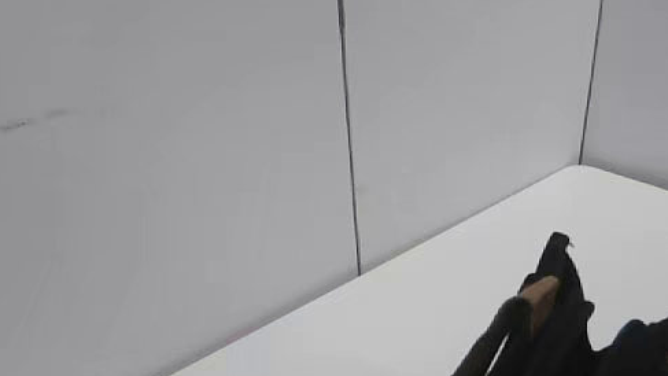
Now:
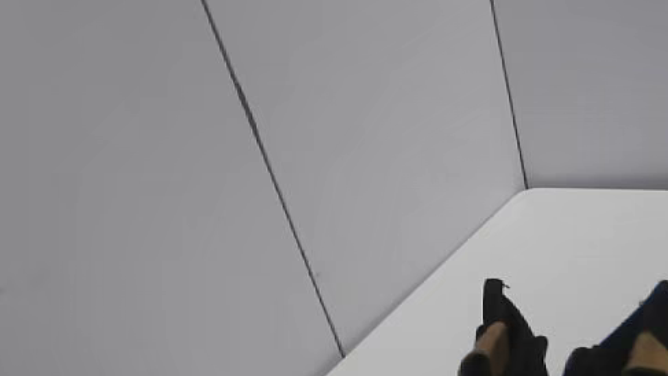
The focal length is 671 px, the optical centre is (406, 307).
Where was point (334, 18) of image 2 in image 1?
out of view
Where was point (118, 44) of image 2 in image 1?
out of view
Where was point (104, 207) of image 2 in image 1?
out of view
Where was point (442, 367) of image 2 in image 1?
[456, 314]
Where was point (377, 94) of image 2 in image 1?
out of view
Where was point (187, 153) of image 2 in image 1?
out of view
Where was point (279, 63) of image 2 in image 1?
out of view
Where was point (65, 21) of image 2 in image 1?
out of view
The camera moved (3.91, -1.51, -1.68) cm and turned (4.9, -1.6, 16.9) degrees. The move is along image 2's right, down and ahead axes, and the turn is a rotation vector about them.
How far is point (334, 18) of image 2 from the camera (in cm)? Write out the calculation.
In image 1: out of view, so can't triangulate
Depth ≈ 68.6 cm
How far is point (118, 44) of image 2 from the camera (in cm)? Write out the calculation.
In image 1: out of view, so can't triangulate
Depth ≈ 52.1 cm
